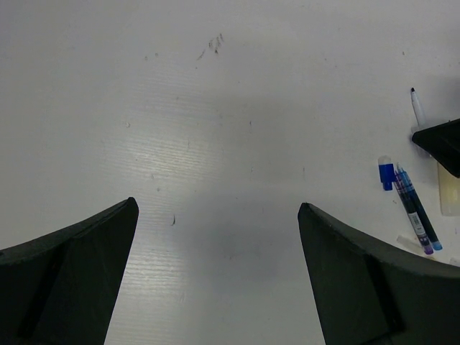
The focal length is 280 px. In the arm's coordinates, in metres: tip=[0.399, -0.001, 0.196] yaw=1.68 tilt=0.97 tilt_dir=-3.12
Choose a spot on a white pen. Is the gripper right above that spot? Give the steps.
White pen: pixel (419, 111)
Spot straight below the gripper: (204, 201)
Gap right in the picture ≈ 0.278 m
Gap up in the picture ≈ 0.121 m
Picture right, in the arm's axes = (cos(yaw), sin(yaw)) = (cos(1.68), sin(1.68)) = (-0.109, 0.994)
Picture up, in the arm's axes = (-sin(yaw), cos(yaw)) = (-0.994, -0.109)
Move = gap right · picture right + gap up · picture up = 0.278 · (-0.109, 0.994) + 0.121 · (-0.994, -0.109) = (-0.151, 0.263) m
Target = tip + move = (0.399, -0.001) + (-0.151, 0.263) = (0.248, 0.262) m
Length of the move = √((-0.151)² + 0.263²) = 0.303 m
Lined up (within 0.02 m)? 0.303 ≥ 0.02, so no
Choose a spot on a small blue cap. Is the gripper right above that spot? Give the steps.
Small blue cap: pixel (385, 165)
Spot straight below the gripper: (204, 201)
Gap right in the picture ≈ 0.229 m
Gap up in the picture ≈ 0.048 m
Picture right, in the arm's axes = (cos(yaw), sin(yaw)) = (cos(1.68), sin(1.68)) = (-0.109, 0.994)
Picture up, in the arm's axes = (-sin(yaw), cos(yaw)) = (-0.994, -0.109)
Move = gap right · picture right + gap up · picture up = 0.229 · (-0.109, 0.994) + 0.048 · (-0.994, -0.109) = (-0.073, 0.222) m
Target = tip + move = (0.399, -0.001) + (-0.073, 0.222) = (0.326, 0.221) m
Length of the move = √((-0.073)² + 0.222²) = 0.234 m
Lined up (within 0.02 m)? 0.234 ≥ 0.02, so no
